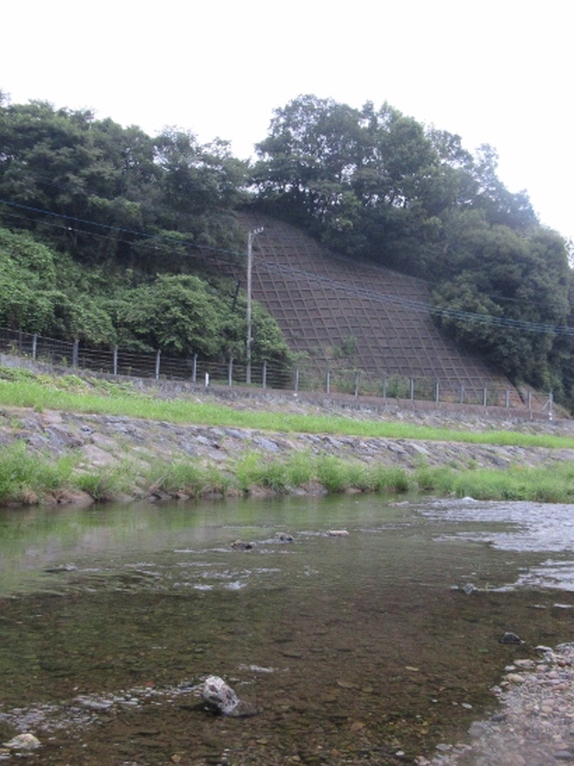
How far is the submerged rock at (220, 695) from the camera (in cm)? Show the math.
Opposite edges: (204, 680), (235, 712)
Physical size ≈ 20.7 cm
Size in pixels = √((235 - 204)² + (712 - 680)²) = 45 px
Focal length ≈ 680 px
Depth = focal length × physical size / size in pixels = 680 × 20.7 / 45 = 312.8 cm
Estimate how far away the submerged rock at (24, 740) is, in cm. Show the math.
Opposite edges: (2, 743), (41, 743)
Physical size ≈ 15.3 cm
Size in pixels = 41 - 2 = 39 px
Depth = focal length × physical size / size in pixels = 680 × 15.3 / 39 = 266.8 cm
